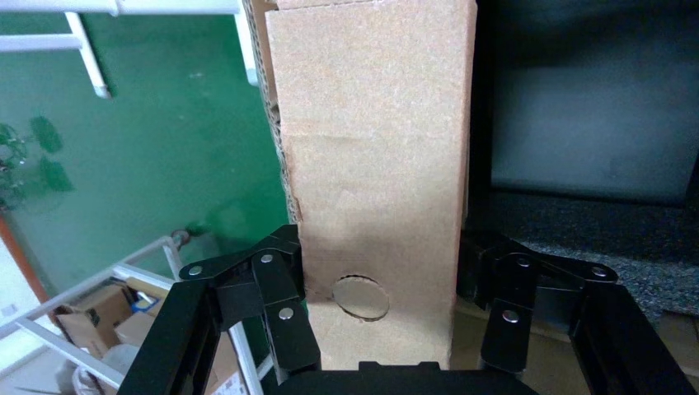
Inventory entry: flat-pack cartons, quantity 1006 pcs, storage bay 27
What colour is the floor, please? The floor is green.
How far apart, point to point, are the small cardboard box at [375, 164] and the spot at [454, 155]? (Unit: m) 0.025 m
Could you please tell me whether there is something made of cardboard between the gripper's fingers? Yes, there is a piece of cardboard between the fingers.
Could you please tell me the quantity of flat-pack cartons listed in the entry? 1006 pcs
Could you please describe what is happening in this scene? A black two-fingered gripper is positioned around a brown cardboard piece with a round cut-out mark on it. A green floor, pale metal frames and some stored items are visible on the left, while a dark, open compartment and a speckled surface are on the right.
